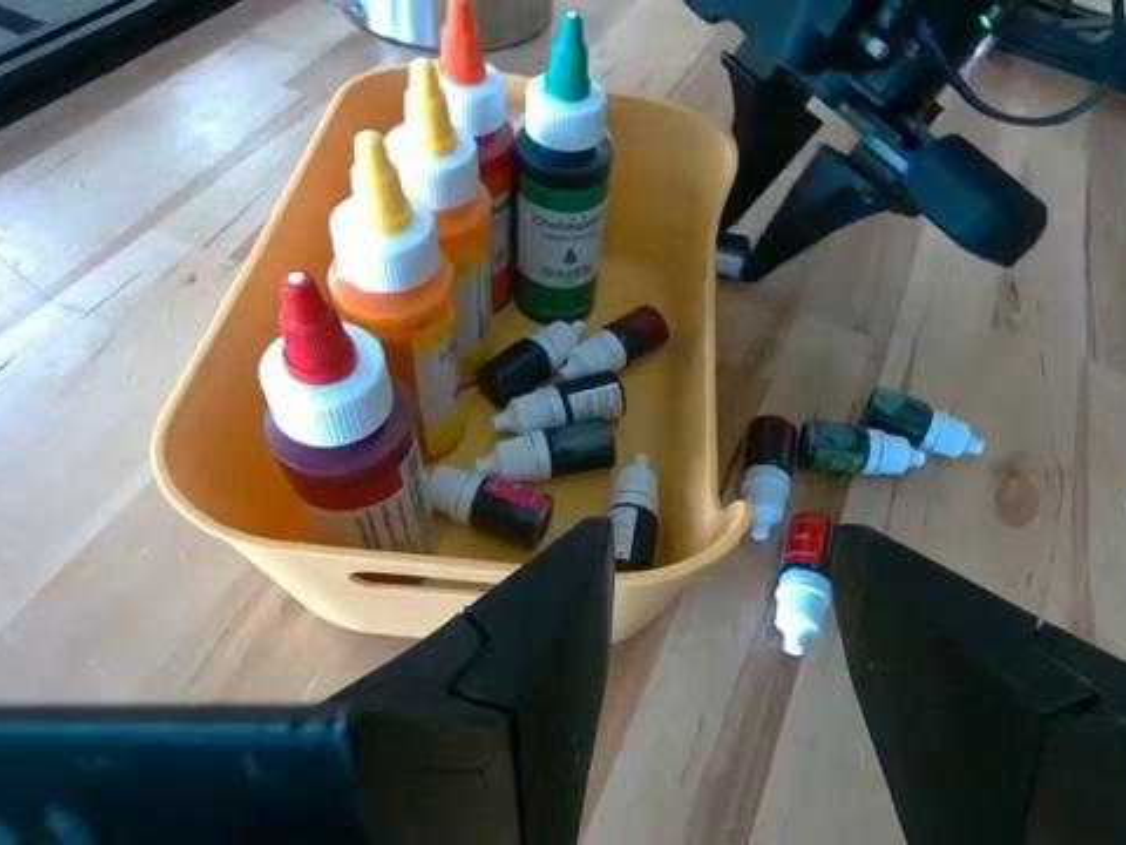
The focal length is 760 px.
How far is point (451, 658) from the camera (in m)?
0.066
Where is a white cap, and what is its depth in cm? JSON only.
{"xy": [327, 414], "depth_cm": 16.8}
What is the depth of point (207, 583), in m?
0.238
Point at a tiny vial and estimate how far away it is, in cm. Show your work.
Pixel: (578, 400)
Endpoints: (501, 412), (622, 394)
Span in the image = √((622 - 501)² + (412 - 394)²) = 122 px
Physical span ≈ 4.4 cm
Depth = focal length · physical span / span in the image = 760 · 4.4 / 122 = 27.4 cm
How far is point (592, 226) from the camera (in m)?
0.283
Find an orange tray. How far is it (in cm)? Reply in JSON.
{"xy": [378, 590], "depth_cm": 18.6}
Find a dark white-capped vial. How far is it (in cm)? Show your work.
Pixel: (540, 456)
Endpoints: (477, 467), (613, 441)
Span in the image = √((613 - 477)² + (467 - 441)²) = 138 px
Physical span ≈ 4.8 cm
Depth = focal length · physical span / span in the image = 760 · 4.8 / 138 = 26.4 cm
